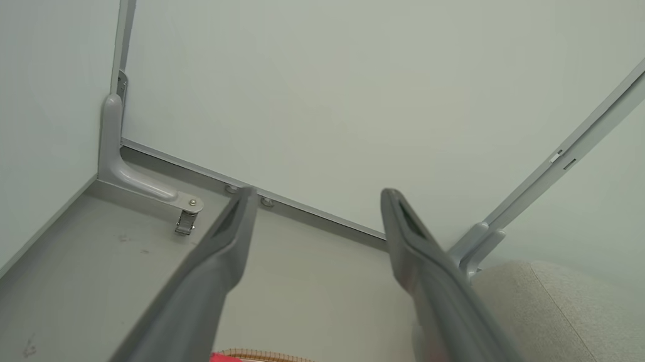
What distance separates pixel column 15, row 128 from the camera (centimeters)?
31.5 centimeters or so.

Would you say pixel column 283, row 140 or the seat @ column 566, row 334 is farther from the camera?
That would be pixel column 283, row 140.

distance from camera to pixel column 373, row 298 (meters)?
The depth is 0.780 meters.

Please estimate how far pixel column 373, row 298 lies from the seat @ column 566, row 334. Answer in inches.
Best guess: 15.8 inches.

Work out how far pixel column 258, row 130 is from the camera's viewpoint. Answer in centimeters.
About 67.7 centimeters.

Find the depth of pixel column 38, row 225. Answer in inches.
Around 16.9 inches.

